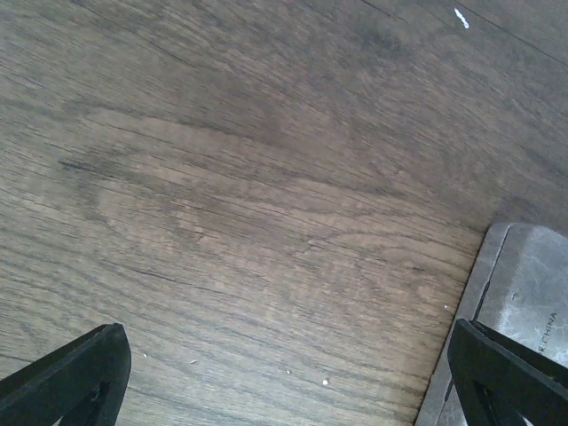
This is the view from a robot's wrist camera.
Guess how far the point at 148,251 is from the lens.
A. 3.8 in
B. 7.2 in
B.
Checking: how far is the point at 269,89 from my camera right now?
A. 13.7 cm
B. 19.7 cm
B.
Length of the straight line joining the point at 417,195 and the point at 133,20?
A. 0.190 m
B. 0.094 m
A.
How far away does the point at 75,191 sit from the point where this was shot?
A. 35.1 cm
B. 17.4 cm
B.
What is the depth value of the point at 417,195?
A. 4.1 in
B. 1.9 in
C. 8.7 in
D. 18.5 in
C.
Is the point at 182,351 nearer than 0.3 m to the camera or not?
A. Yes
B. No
A.
